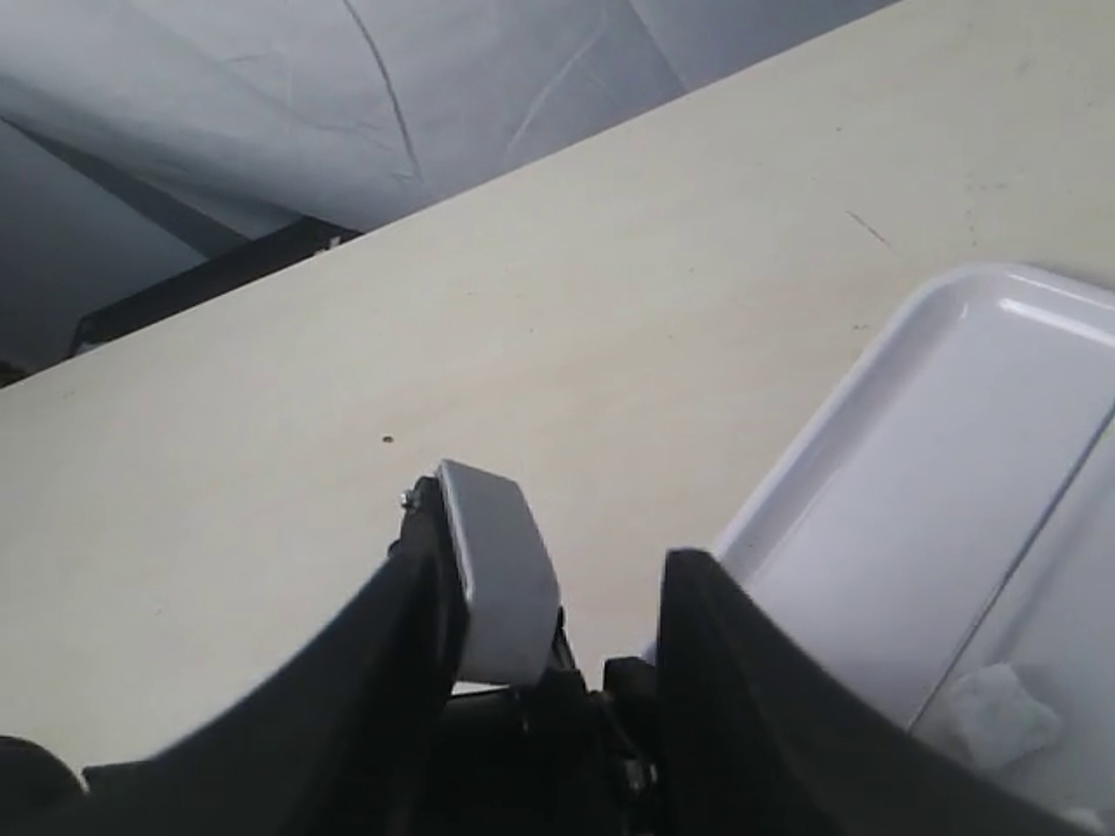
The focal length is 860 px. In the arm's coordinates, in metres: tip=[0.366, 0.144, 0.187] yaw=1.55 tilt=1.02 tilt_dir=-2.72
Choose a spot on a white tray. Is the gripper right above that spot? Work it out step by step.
White tray: pixel (877, 544)
Where the gripper would land: (918, 765)
Offset right in the image ≈ 0.001 m
Offset up in the image ≈ 0.072 m
Image right, in the arm's axes = (cos(yaw), sin(yaw)) = (cos(1.55), sin(1.55)) = (0.021, 1.000)
Image up, in the arm's axes = (-sin(yaw), cos(yaw)) = (-1.000, 0.021)
Move = offset right * image right + offset up * image up = 0.001 * (0.021, 1.000) + 0.072 * (-1.000, 0.021) = (-0.072, 0.003) m
Goal = tip + move = (0.366, 0.144) + (-0.072, 0.003) = (0.294, 0.147) m
Length of the move = sqrt((-0.072)^2 + 0.003^2) = 0.072 m
Lined up (within 0.02 m)? 0.072 >= 0.02, so no
